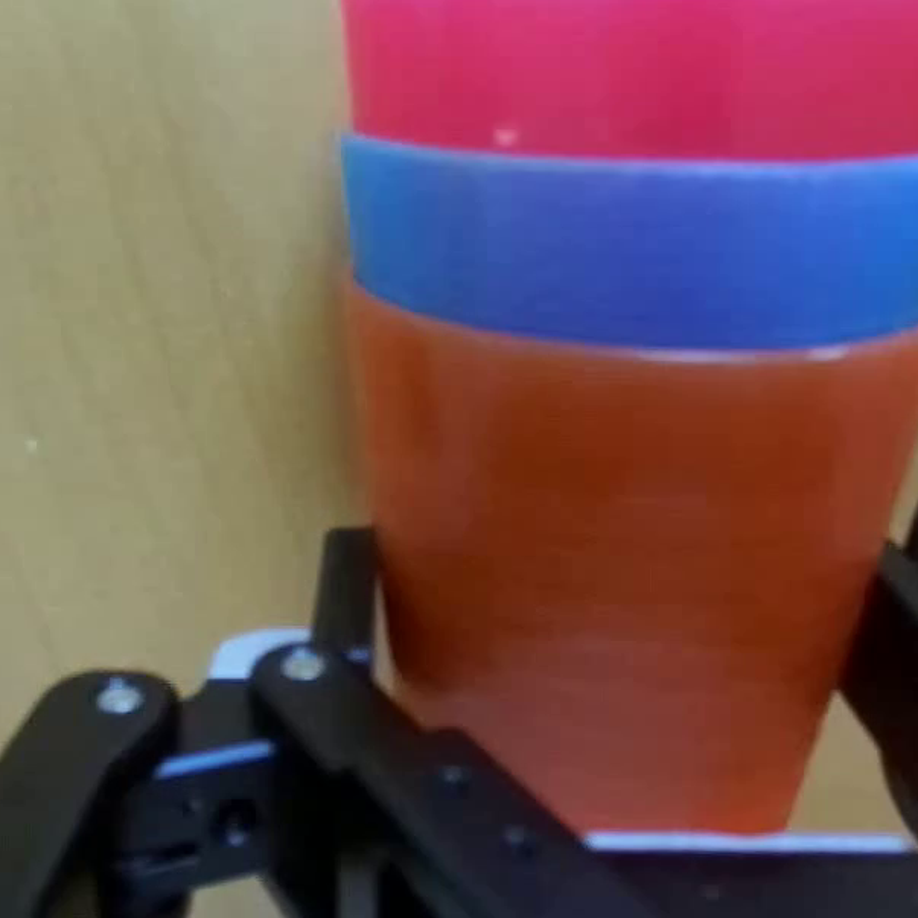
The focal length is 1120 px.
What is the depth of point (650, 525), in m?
0.12
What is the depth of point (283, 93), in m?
0.17
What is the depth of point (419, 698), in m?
0.15
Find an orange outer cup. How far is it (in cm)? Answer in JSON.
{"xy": [629, 498], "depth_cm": 12.4}
